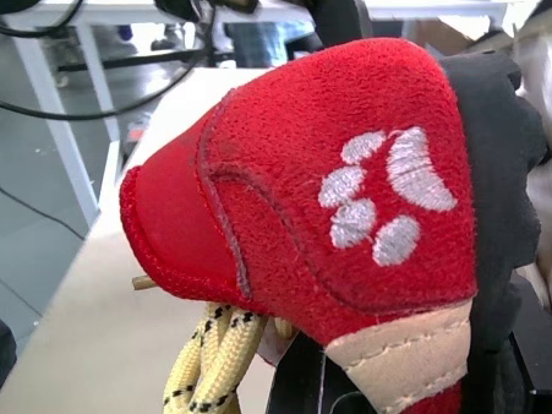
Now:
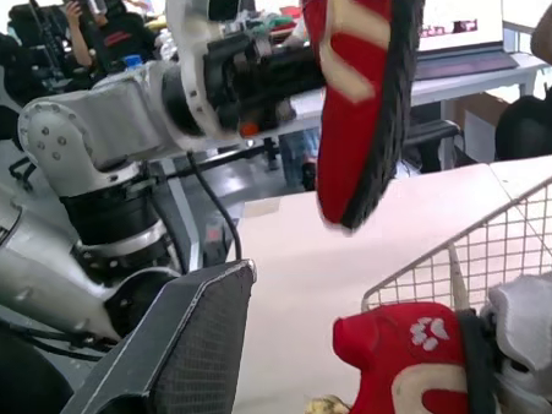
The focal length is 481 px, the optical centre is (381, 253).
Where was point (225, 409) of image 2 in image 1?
on the gripper
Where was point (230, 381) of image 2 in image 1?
on the gripper
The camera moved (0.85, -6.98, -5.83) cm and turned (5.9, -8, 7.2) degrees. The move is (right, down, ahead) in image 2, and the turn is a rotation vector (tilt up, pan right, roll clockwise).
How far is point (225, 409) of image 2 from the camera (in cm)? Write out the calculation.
In image 1: it moves with the camera, so can't triangulate
Depth by eye ≈ 8.2 cm
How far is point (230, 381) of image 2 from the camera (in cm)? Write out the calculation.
In image 1: it moves with the camera, so can't triangulate
Depth by eye ≈ 8.5 cm
